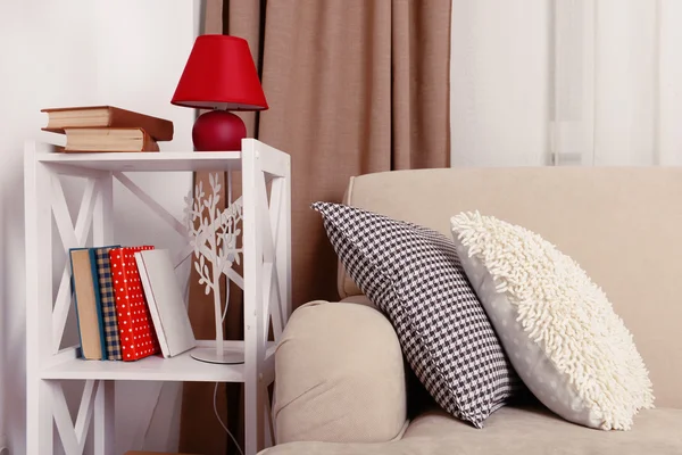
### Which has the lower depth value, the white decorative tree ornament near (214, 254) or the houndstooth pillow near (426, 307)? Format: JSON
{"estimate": "houndstooth pillow"}

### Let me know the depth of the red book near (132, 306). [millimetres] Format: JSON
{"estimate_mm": 2061}

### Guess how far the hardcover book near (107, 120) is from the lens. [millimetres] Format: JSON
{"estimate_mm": 2001}

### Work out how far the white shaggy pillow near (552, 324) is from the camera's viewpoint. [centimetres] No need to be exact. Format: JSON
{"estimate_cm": 170}

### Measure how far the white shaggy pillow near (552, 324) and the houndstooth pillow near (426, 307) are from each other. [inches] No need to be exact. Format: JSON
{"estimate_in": 8}

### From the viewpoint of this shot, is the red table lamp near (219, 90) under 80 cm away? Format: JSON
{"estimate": false}

